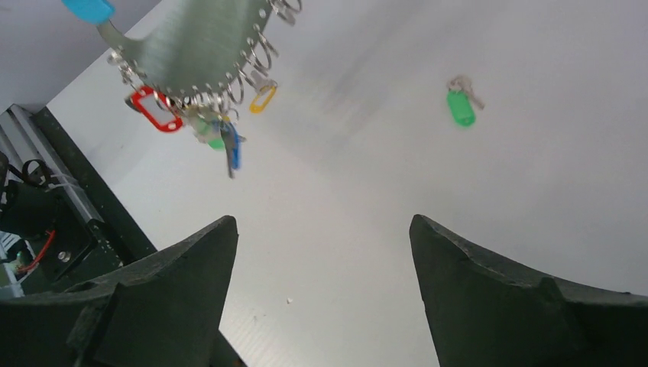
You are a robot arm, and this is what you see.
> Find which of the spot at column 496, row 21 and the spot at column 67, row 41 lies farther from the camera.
the spot at column 67, row 41
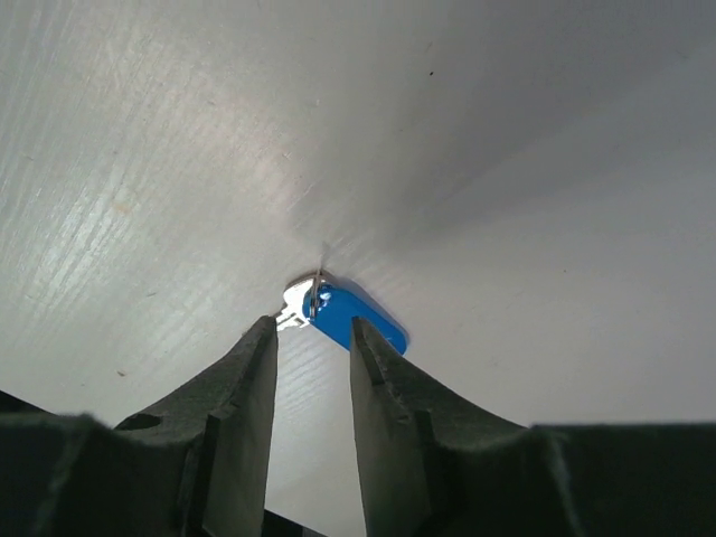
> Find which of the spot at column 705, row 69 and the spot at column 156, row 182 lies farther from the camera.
the spot at column 156, row 182
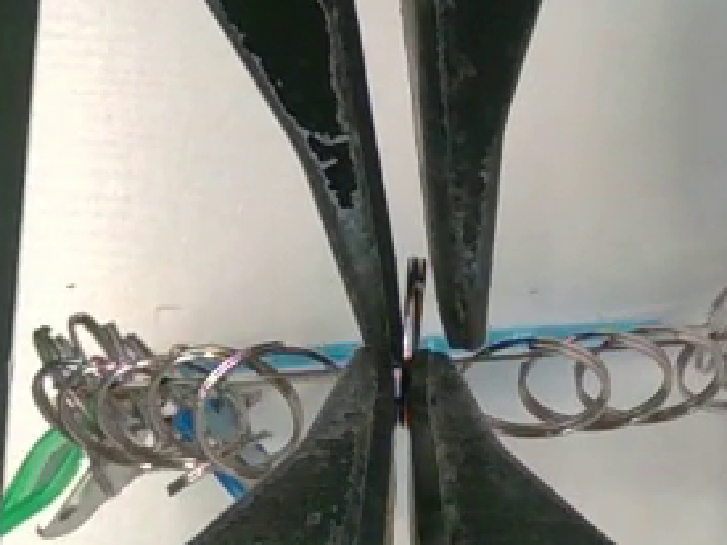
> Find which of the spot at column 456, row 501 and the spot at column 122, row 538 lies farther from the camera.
the spot at column 122, row 538
